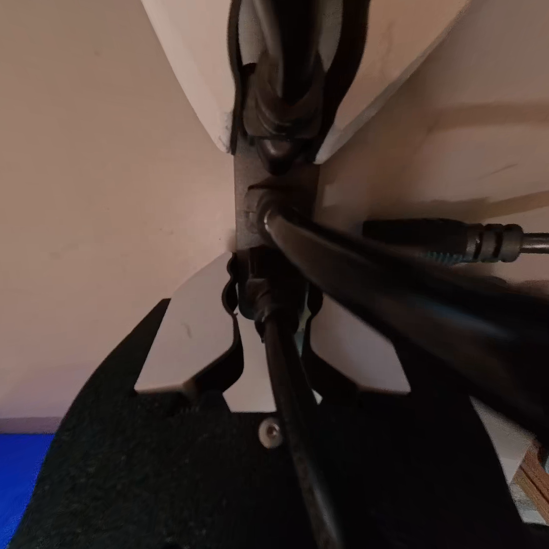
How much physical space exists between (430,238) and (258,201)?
3.12 inches

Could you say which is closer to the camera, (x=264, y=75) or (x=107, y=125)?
(x=264, y=75)

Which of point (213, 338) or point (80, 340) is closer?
point (213, 338)

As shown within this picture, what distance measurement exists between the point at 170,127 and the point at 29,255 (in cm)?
13.1

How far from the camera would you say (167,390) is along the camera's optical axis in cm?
6.1

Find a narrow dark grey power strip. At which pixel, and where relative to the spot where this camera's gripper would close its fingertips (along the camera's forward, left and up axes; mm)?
(245, 220), offset (-35, 13, 15)

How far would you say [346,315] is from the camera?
8.4 centimetres

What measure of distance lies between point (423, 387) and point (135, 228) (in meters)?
0.16

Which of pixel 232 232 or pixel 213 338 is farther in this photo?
pixel 232 232

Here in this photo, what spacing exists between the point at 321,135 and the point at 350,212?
0.216ft

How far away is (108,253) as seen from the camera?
150 millimetres

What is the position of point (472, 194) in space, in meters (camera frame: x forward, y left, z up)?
(0.125, -0.108, 0.043)

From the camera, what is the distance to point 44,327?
17.9cm

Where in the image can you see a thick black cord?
[386, 282]

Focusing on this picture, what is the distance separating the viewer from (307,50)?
0.05m

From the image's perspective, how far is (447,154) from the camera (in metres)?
0.12

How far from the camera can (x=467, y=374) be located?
1.13 inches

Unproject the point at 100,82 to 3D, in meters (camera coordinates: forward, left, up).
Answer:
(0.112, 0.085, 0.093)

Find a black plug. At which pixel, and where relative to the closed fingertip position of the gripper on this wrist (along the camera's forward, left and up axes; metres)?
(261, 285), offset (-0.039, 0.005, -0.015)

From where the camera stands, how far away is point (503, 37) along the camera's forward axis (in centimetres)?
9.8
